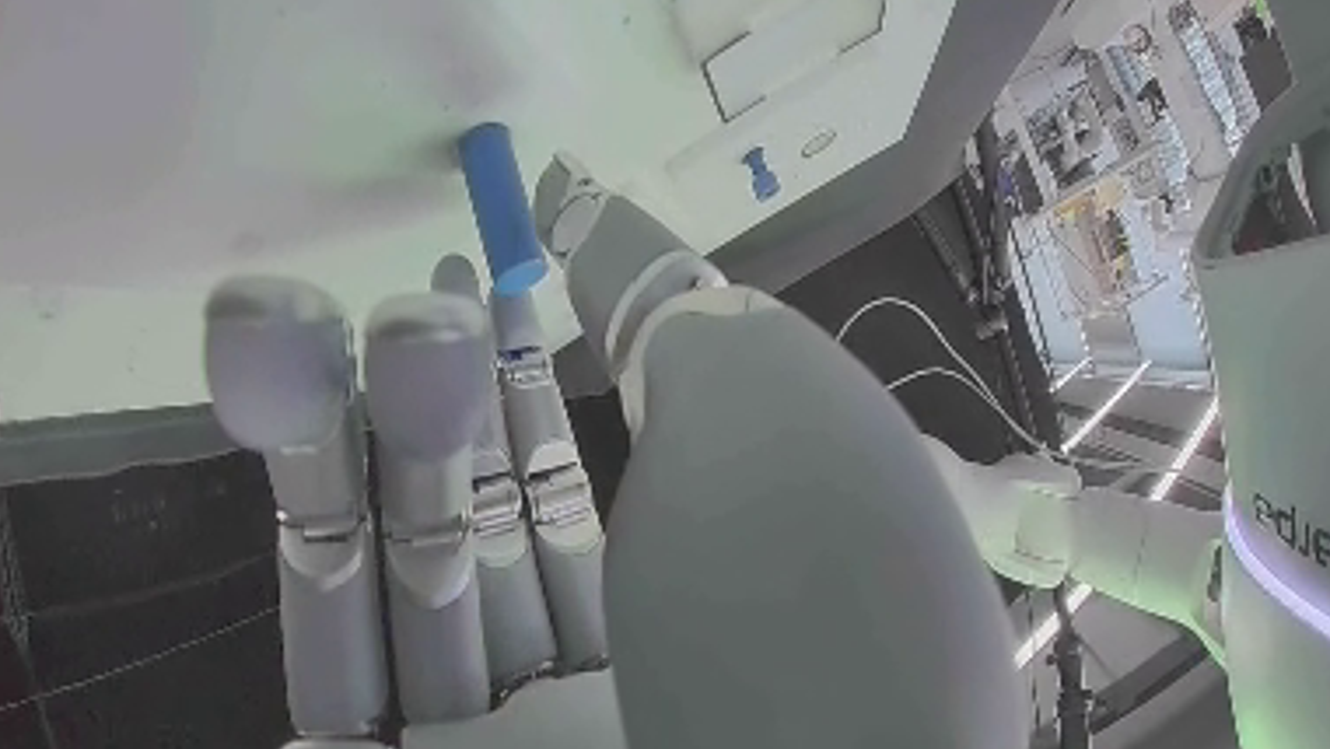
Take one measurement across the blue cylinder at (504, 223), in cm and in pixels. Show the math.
Physical size ≈ 4.4 cm
Edge pixels: (477, 126), (523, 287)
Size in the image = √((523 − 477)² + (287 − 126)²) = 167 px
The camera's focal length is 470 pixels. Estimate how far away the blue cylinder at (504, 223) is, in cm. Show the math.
Distance from the camera = focal length × physical size ÷ size in the image = 470 × 4.4 ÷ 167 = 12.4 cm
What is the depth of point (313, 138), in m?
0.103
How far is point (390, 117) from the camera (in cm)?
11.4
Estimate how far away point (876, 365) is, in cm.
72.1
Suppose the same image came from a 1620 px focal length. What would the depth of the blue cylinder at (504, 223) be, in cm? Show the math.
Distance from the camera = focal length × physical size ÷ size in the image = 1620 × 4.4 ÷ 167 = 42.7 cm
